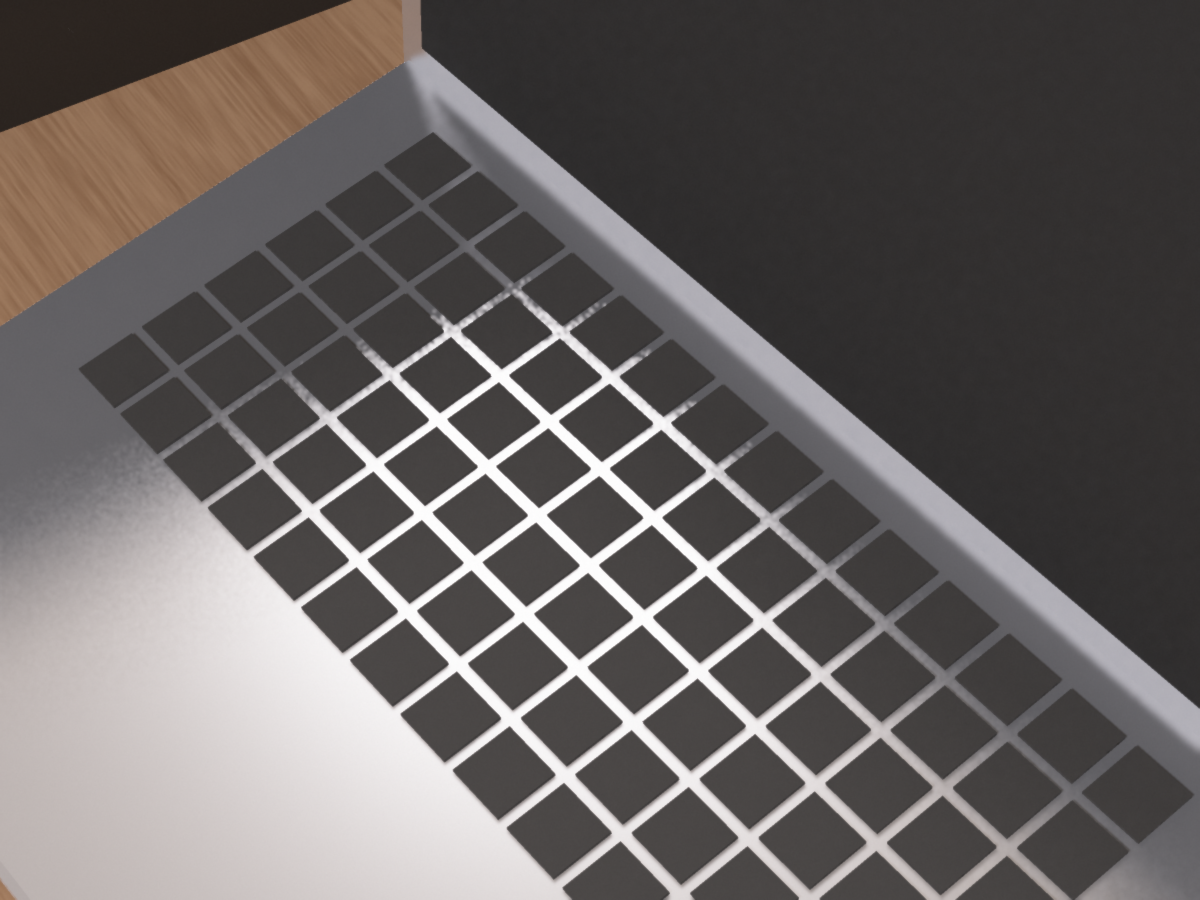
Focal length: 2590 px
the laptop @ (634, 476)–the point at (169, 660) distance = 0.114m
the laptop @ (634, 476) depth from viewpoint = 0.602m
camera range to the point at (701, 578) = 0.583m
the point at (756, 447) distance from viewpoint = 0.603m
farther item, the point at (1049, 601) vs the point at (438, 29) = the point at (438, 29)
the point at (169, 660) range from camera = 0.586m
the point at (846, 104) depth (from camera) = 0.541m
the point at (701, 578) → the point at (756, 447) length = 0.038m
